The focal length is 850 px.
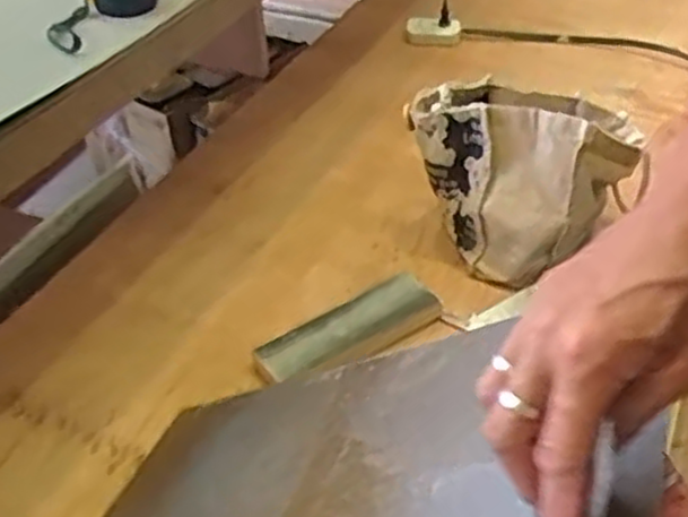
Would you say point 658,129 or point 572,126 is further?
point 658,129

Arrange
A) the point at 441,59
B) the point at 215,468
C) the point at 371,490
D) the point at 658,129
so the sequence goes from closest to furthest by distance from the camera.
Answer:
1. the point at 371,490
2. the point at 215,468
3. the point at 658,129
4. the point at 441,59

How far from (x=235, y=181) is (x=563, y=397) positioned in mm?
773

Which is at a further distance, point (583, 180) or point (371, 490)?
point (583, 180)

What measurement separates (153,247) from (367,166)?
0.277 meters

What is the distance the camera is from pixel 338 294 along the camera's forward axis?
0.883 meters

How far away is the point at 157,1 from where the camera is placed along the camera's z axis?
0.836 metres

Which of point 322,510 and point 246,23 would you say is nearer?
point 322,510

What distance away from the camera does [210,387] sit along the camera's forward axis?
79.0 centimetres

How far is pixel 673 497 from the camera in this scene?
0.388m

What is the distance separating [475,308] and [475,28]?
0.663 metres

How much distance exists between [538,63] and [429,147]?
1.741 ft

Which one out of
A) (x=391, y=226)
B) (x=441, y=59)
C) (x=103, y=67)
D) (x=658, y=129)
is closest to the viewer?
(x=103, y=67)

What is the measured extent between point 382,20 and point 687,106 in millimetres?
495

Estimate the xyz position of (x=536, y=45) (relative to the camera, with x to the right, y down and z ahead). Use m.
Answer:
(0.309, -0.342, 1.330)

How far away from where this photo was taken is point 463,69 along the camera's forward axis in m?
1.312

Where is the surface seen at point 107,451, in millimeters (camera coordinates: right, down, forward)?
(-190, 158, 735)

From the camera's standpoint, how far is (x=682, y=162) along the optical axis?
1.100 ft

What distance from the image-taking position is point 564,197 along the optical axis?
83.7 cm

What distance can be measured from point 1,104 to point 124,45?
144mm

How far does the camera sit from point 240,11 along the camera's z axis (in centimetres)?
117.9

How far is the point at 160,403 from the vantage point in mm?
774

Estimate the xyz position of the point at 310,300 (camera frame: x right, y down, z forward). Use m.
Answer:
(-0.032, 0.042, 0.876)
